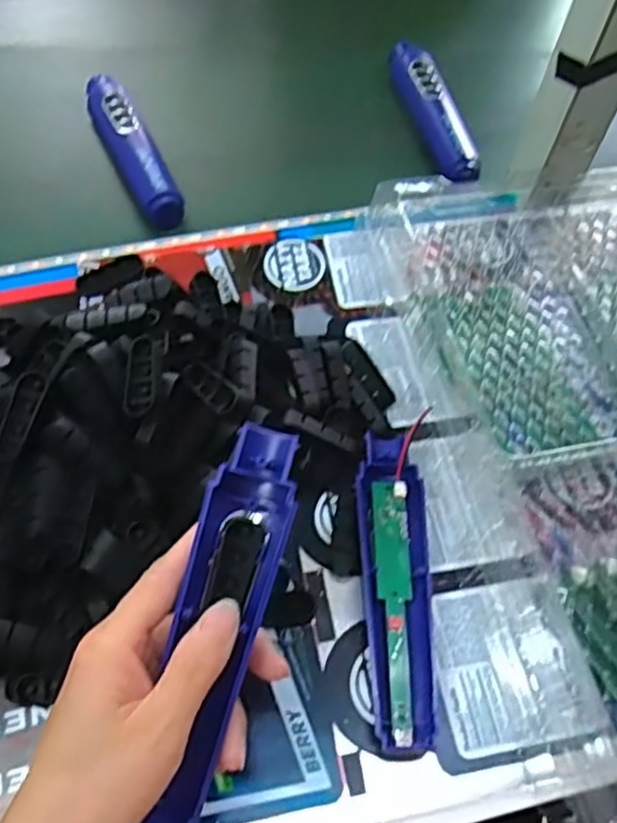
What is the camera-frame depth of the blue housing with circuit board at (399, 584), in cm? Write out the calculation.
Edges: (390, 437), (399, 760)
Physical span across the line of sight ≈ 17.8 cm
Apparent span = √((399 - 390)² + (760 - 437)²) = 323 px
Focal length ≈ 710 px
Distance = focal length · physical span / apparent span = 710 · 17.8 / 323 = 39.1 cm
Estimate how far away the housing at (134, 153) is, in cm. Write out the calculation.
Edges: (92, 76), (174, 229)
Physical span across the line of sight ≈ 13.9 cm
Apparent span = √((174 - 92)² + (229 - 76)²) = 174 px
Distance = focal length · physical span / apparent span = 710 · 13.9 / 174 = 56.7 cm
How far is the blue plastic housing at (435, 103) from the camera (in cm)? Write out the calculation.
Edges: (398, 41), (468, 181)
Physical span across the line of sight ≈ 13.4 cm
Apparent span = √((468 - 398)² + (181 - 41)²) = 157 px
Distance = focal length · physical span / apparent span = 710 · 13.4 / 157 = 60.6 cm
